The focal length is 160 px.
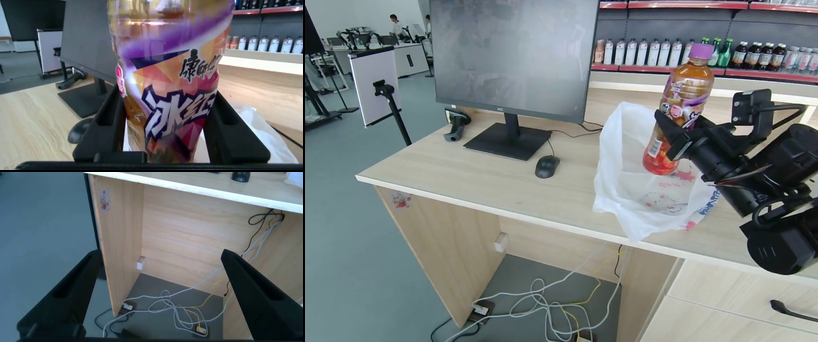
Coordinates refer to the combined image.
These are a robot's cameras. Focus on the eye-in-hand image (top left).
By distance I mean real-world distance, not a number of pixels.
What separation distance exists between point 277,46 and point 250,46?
22.7cm

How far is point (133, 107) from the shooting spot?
0.276ft

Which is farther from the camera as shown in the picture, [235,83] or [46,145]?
[235,83]

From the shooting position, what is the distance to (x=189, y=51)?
6.4 centimetres

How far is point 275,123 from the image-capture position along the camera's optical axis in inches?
15.52

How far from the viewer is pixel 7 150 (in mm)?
323

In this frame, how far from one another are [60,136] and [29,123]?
12.4 centimetres

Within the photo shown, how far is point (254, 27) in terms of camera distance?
1633 millimetres

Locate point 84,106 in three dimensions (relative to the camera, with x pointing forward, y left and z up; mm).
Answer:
(475, 205, -66)

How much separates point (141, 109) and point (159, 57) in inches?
1.18

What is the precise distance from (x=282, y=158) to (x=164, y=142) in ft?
0.58

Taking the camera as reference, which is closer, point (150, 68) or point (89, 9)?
point (150, 68)

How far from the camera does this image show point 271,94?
1.259 ft

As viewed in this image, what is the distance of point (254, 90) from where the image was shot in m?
0.40

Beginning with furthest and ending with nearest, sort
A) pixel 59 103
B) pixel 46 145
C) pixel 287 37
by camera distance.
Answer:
1. pixel 287 37
2. pixel 59 103
3. pixel 46 145

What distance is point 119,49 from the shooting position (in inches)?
2.86

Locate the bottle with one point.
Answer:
(171, 81)

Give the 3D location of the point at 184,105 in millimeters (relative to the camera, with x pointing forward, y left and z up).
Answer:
(77, -17, -10)
